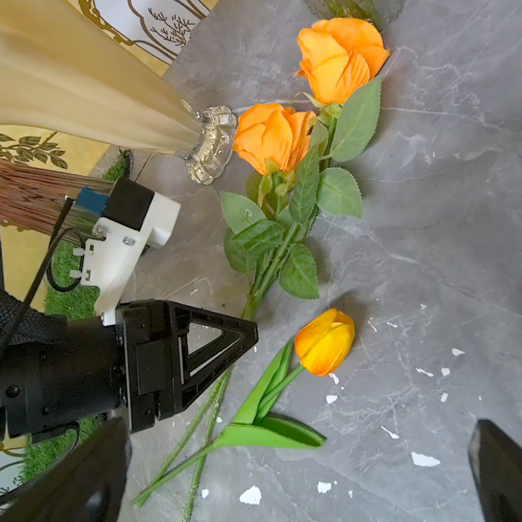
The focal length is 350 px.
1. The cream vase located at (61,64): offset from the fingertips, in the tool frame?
18.7 centimeters left / 7.5 centimeters up / 24.2 centimeters forward.
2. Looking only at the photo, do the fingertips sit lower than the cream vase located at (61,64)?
Yes.
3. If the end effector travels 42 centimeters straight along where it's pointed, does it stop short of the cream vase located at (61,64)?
No.
